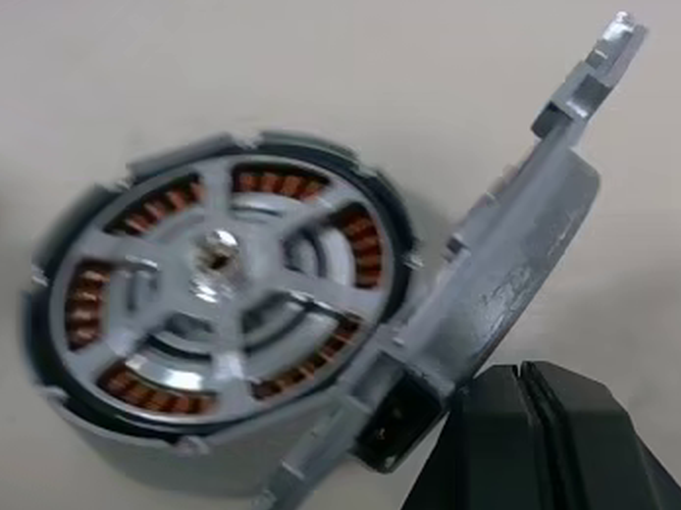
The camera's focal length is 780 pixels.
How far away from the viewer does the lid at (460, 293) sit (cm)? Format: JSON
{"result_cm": 9.4}
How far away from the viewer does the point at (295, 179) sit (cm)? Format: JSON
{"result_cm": 19.4}
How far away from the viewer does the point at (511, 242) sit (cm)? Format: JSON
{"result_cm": 9.7}
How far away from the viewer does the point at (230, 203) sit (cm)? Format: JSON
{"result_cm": 19.2}
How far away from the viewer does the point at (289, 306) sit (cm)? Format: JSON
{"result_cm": 17.6}
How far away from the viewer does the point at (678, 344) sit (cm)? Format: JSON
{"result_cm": 17.6}
